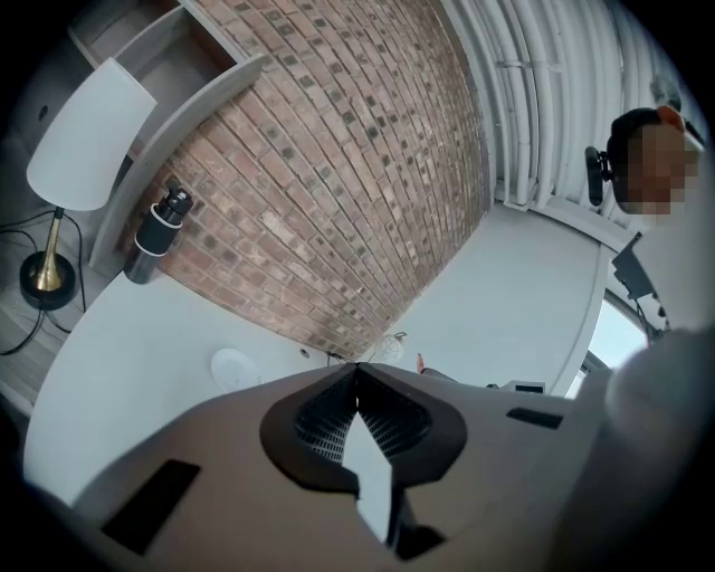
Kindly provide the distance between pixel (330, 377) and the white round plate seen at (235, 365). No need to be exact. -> Around 46 centimeters
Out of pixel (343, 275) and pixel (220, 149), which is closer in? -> Pixel (220, 149)
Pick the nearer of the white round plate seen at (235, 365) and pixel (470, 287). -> The white round plate seen at (235, 365)
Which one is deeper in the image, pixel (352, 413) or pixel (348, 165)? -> Pixel (348, 165)
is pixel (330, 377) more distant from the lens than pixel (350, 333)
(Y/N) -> N
